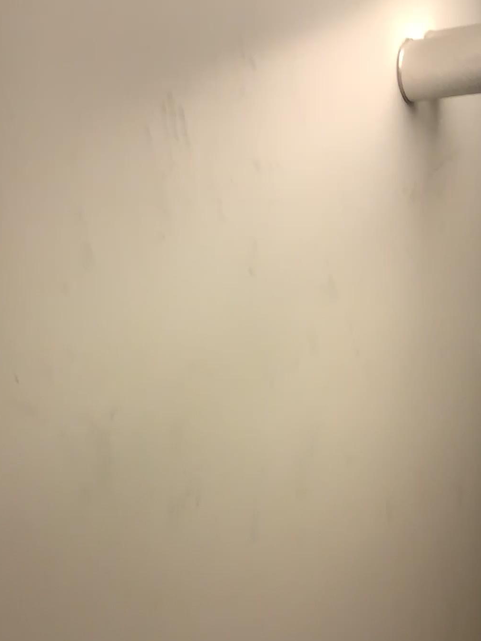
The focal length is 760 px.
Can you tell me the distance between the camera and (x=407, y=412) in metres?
2.06

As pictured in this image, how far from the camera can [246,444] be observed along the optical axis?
53.9 inches

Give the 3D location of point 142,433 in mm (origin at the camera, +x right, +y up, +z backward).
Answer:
(-145, -168, -1118)

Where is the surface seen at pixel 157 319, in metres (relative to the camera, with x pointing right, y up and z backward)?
(-0.13, 0.00, -1.14)

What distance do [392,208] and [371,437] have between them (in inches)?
22.3

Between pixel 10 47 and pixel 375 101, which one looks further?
pixel 375 101

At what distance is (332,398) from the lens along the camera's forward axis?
1.66 m

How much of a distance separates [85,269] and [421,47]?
128 cm

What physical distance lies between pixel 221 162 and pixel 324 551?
90 cm

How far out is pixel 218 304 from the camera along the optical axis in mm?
1275

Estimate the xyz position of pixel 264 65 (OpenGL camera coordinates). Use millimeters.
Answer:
(41, 450, -1373)

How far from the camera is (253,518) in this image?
140 cm

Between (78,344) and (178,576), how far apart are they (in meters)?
0.45

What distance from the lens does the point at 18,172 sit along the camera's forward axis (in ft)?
2.94

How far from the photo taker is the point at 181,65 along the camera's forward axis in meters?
1.16

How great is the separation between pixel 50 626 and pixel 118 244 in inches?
20.4

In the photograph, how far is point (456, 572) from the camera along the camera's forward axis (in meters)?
2.57

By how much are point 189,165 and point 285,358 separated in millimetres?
459

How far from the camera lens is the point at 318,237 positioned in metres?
1.58
